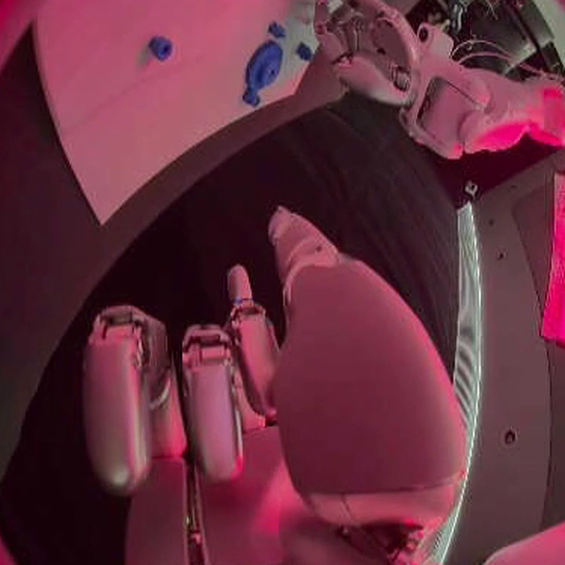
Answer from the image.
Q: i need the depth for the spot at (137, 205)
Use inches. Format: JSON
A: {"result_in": 9.2}
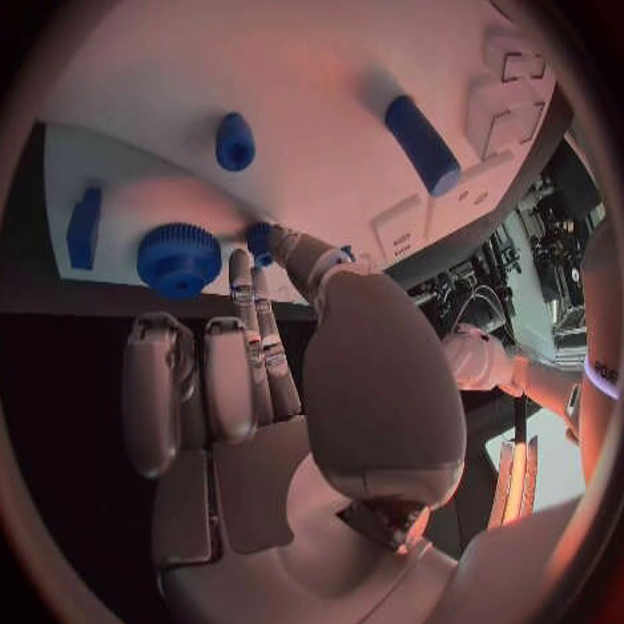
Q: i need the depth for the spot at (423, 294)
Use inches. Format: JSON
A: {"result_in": 54.3}
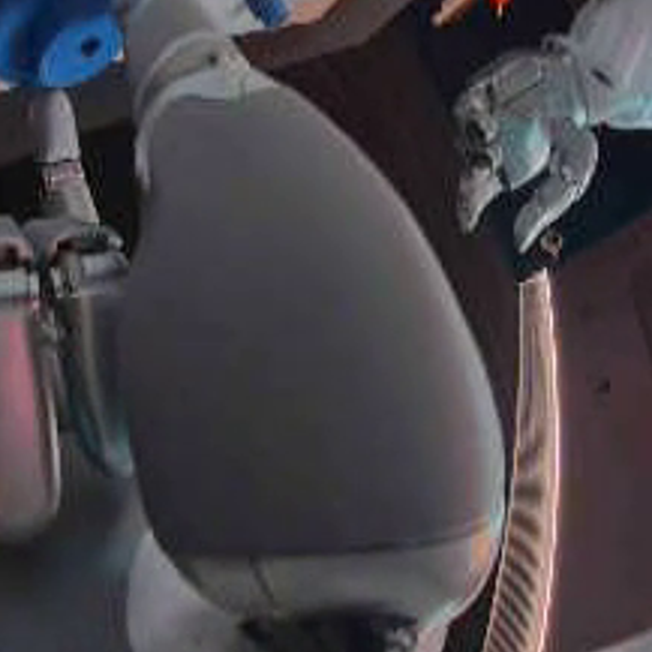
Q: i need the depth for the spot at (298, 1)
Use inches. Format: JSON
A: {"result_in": 10.2}
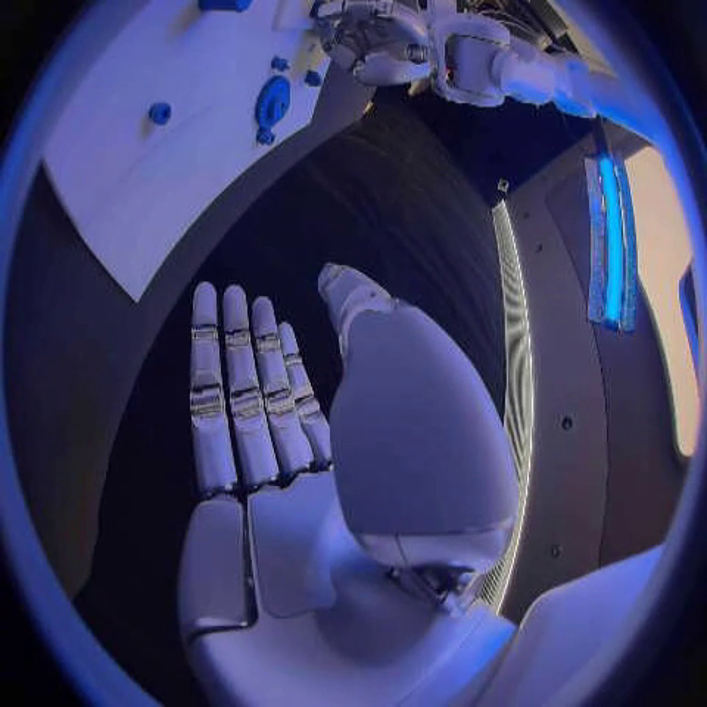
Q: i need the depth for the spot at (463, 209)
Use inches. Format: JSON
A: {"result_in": 55.0}
